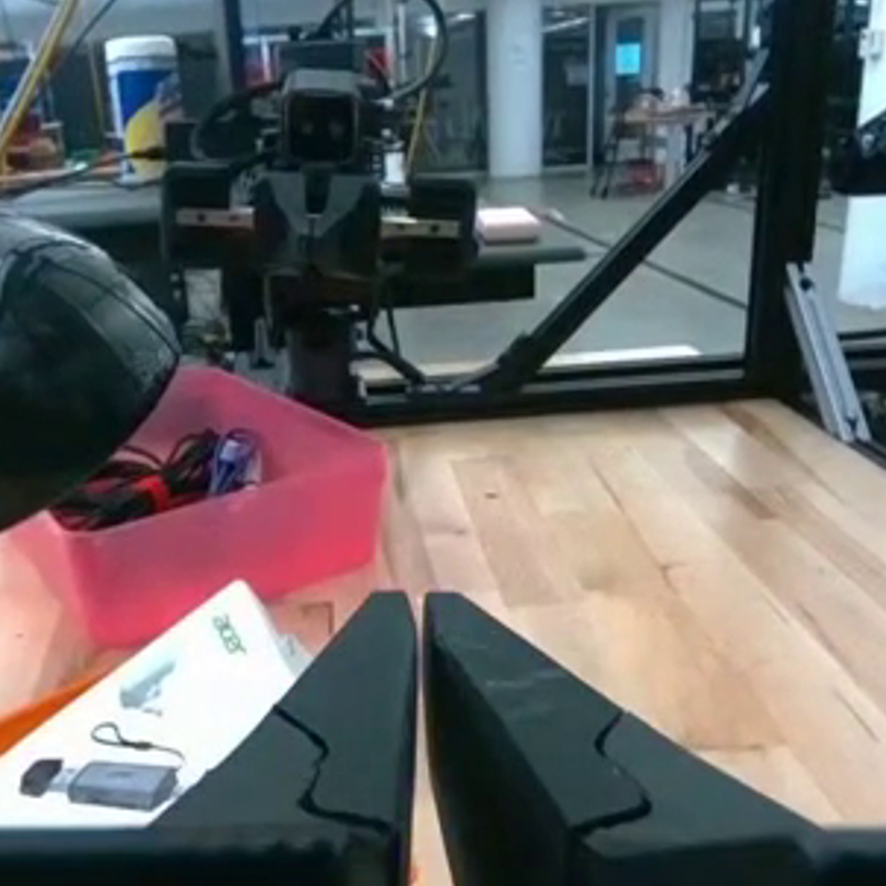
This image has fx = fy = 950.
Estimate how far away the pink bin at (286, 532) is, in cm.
54.0
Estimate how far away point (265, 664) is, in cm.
28.1
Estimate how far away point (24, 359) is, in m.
0.299
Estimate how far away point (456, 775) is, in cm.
8.6
